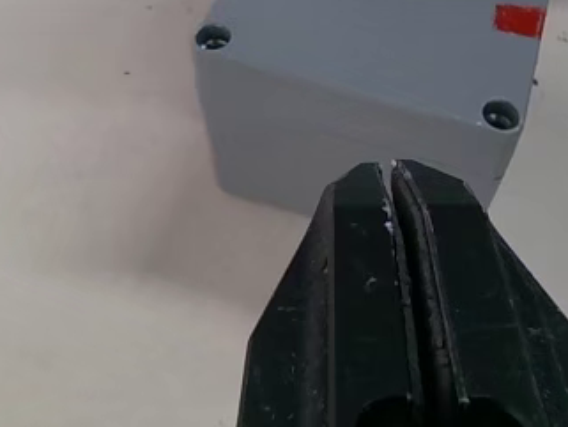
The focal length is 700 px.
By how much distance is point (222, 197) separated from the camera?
18.6 centimetres

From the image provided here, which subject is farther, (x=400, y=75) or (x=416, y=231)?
(x=400, y=75)

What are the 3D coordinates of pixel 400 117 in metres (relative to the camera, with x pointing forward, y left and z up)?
(0.139, -0.024, 0.019)

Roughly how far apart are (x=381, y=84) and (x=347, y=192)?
0.204ft

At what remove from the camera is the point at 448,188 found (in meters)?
0.081

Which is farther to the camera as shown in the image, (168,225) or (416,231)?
(168,225)

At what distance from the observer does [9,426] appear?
16.1 centimetres

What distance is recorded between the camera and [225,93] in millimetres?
152

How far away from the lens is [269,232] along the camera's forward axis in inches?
7.13

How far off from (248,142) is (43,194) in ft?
0.200

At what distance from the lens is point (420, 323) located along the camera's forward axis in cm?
6.9

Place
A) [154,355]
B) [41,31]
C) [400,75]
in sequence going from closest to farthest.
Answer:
[400,75] → [154,355] → [41,31]

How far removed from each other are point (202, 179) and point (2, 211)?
5.2cm

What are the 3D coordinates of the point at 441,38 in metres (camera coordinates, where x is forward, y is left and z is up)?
(0.145, -0.034, 0.037)

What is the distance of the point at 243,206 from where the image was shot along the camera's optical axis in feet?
0.607

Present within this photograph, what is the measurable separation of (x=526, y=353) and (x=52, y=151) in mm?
159

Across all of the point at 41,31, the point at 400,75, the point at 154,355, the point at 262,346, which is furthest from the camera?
the point at 41,31

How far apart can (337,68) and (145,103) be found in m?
0.080

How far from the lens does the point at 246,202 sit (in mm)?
186

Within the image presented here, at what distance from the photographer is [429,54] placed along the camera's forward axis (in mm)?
143

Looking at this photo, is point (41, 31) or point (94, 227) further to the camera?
point (41, 31)

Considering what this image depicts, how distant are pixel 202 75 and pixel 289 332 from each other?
0.304 feet

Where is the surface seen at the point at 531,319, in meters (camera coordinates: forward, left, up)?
(0.066, -0.023, -0.010)
